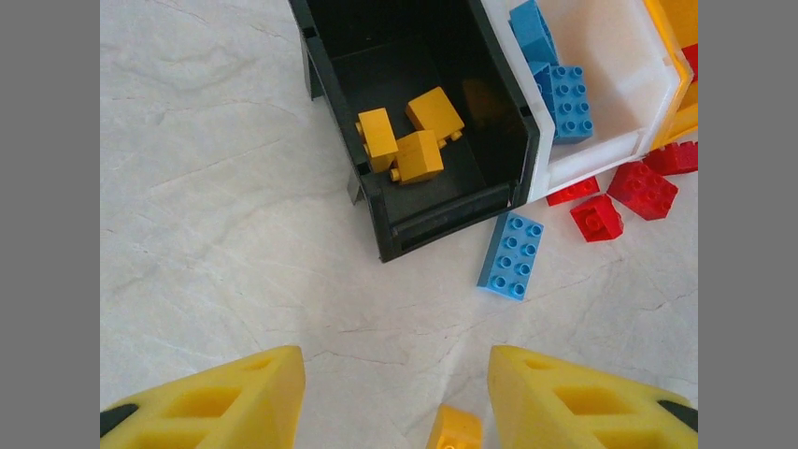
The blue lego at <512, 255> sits two hundred eighty-four millimetres from the camera.
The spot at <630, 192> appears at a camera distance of three hundred ten millimetres.
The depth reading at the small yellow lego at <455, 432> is two hundred fifty-nine millimetres.
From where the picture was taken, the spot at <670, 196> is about three hundred thirteen millimetres away.
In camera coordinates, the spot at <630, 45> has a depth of two hundred seventy-nine millimetres.
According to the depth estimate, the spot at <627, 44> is two hundred eighty-one millimetres from the camera.
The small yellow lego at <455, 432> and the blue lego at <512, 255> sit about one hundred thirty-six millimetres from each other.
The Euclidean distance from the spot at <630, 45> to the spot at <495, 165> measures one hundred thirty-nine millimetres.
